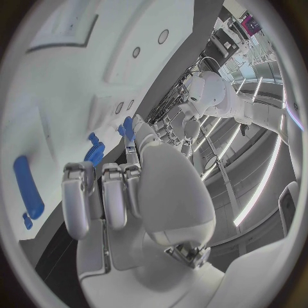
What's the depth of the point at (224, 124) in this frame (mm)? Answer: 3473 millimeters
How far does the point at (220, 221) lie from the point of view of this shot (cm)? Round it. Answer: 178 centimeters
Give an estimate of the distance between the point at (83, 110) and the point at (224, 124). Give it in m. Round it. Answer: 5.34 meters
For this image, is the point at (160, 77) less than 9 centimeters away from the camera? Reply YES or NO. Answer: NO
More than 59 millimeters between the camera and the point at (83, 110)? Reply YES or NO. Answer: YES
